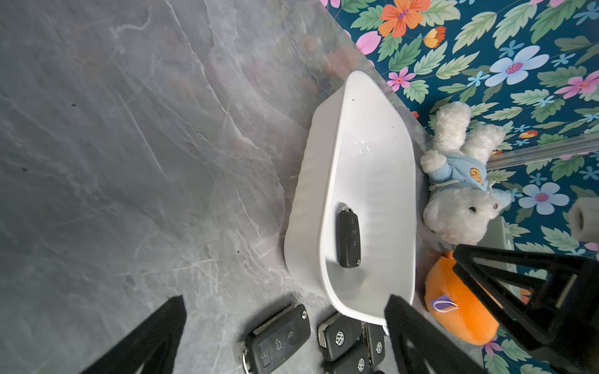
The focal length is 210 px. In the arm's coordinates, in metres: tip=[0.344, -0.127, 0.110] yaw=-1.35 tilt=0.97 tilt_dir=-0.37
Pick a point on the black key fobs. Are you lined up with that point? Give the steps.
Black key fobs: pixel (339, 337)
Spot straight below the gripper: (212, 284)
Error right in the image ≈ 0.137 m
Error up in the image ≈ -0.060 m
Image right, in the arm's axes = (cos(yaw), sin(yaw)) = (cos(-1.35), sin(-1.35)) = (0.219, -0.976)
Image up, in the arm's axes = (-sin(yaw), cos(yaw)) = (0.976, 0.219)
Move = error right × image right + error up × image up = 0.137 × (0.219, -0.976) + (-0.060) × (0.976, 0.219) = (-0.029, -0.147) m
Target = tip + move = (0.344, -0.127) + (-0.029, -0.147) = (0.315, -0.274) m
Length of the move = √((-0.029)² + (-0.147)²) = 0.150 m
Lined up (within 0.02 m)? 0.150 ≥ 0.02, so no
